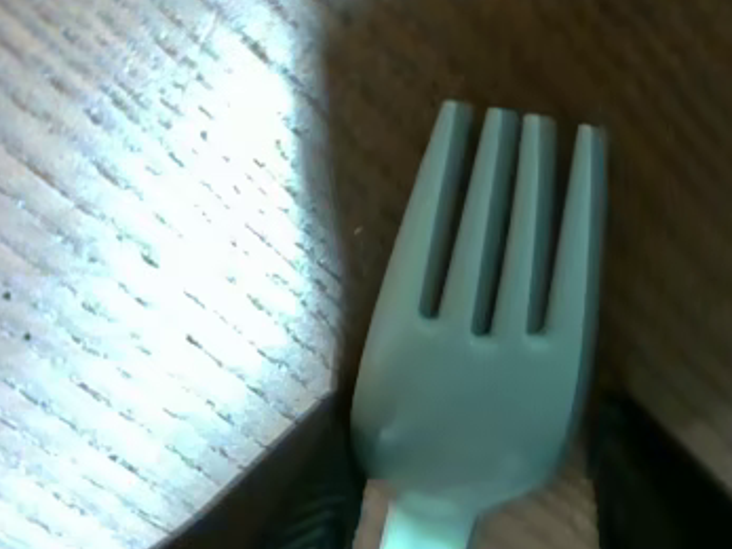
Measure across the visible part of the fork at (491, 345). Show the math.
Physical size ≈ 2.5 cm
Edge pixels: (373, 321), (590, 365)
Size in the image = √((590 - 373)² + (365 - 321)²) = 221 px
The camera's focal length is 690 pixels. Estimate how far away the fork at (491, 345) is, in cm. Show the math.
Distance = focal length · physical size / size in the image = 690 · 2.5 / 221 = 7.8 cm
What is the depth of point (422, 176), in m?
0.076
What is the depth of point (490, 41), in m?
0.073
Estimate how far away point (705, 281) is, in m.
0.085
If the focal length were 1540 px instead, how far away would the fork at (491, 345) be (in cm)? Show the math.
Distance = focal length · physical size / size in the image = 1540 · 2.5 / 221 = 17.4 cm
